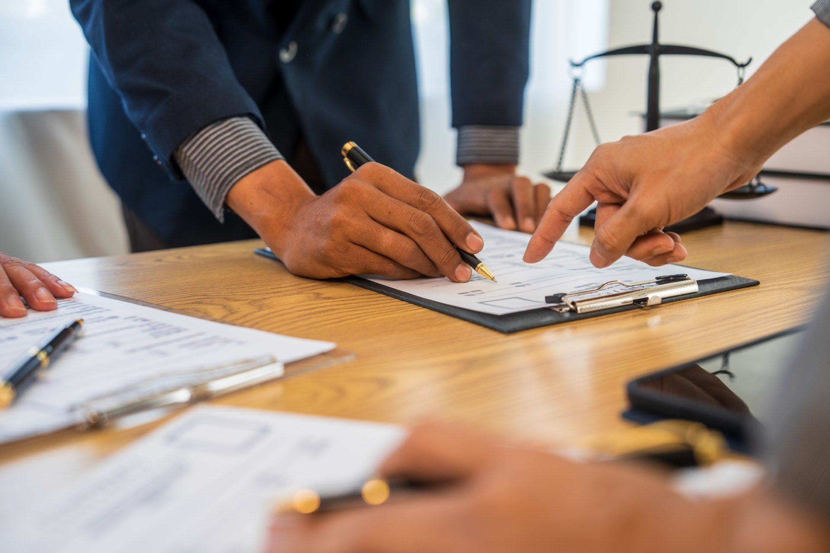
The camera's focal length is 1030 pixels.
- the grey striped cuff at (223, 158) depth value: 85.3cm
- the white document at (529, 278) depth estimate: 73.2cm
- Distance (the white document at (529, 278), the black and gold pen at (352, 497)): 34.0cm
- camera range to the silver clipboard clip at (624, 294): 66.6cm
